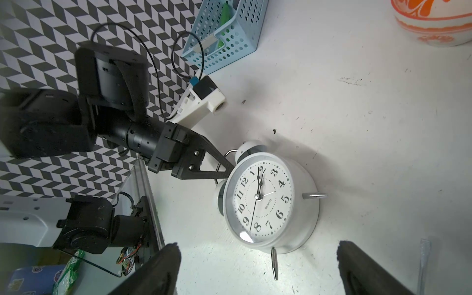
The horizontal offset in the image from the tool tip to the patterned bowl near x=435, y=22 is 158 mm right.
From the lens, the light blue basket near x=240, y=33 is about 339 mm away.
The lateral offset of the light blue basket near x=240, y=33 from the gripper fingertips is 23 mm left.
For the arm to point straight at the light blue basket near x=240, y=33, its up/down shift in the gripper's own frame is 144 mm up.
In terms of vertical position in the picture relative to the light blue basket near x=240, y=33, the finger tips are further down.
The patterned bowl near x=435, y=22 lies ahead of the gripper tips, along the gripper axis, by 116 mm.
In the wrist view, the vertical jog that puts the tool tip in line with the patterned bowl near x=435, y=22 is 121 mm up.
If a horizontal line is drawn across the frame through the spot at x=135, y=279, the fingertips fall above it.
